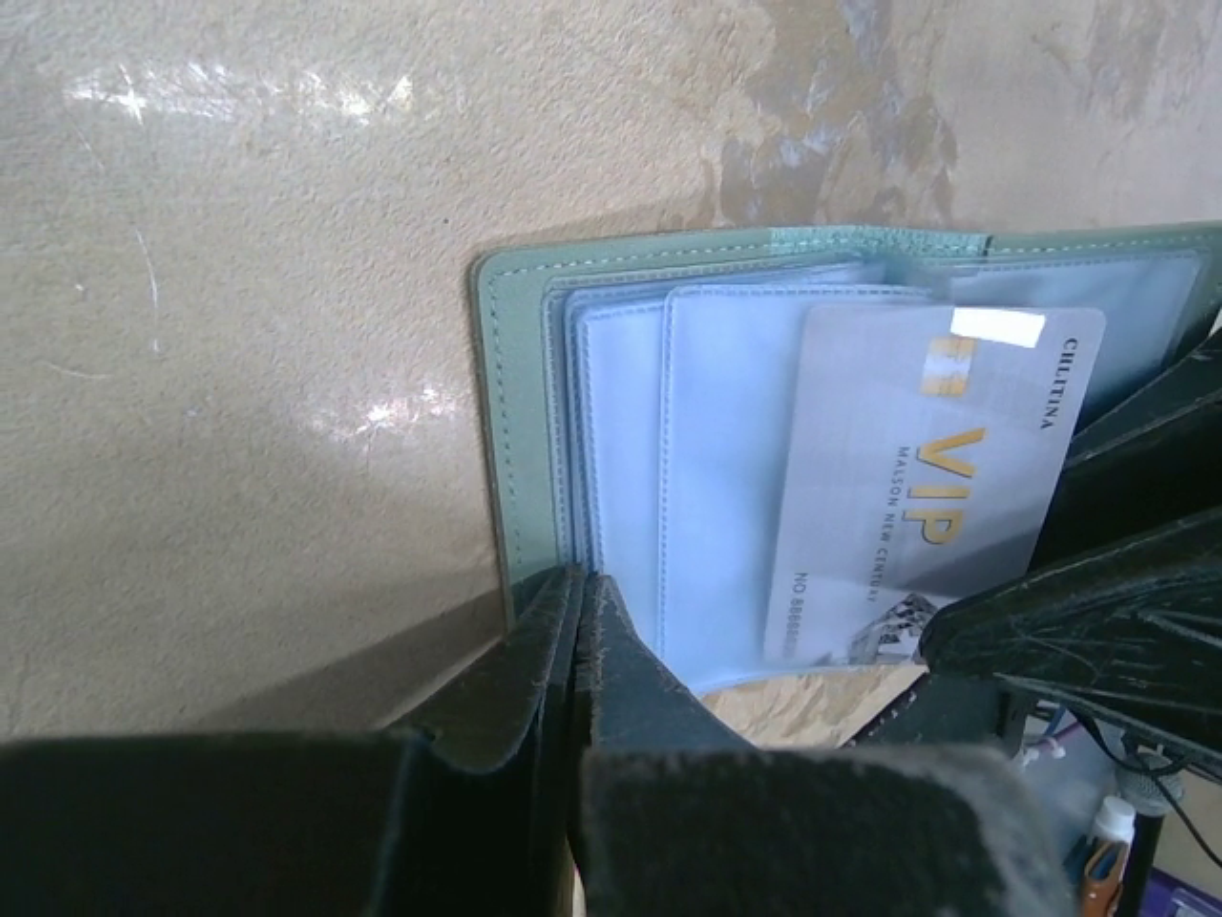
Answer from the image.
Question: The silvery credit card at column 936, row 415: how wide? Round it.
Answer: 5 centimetres

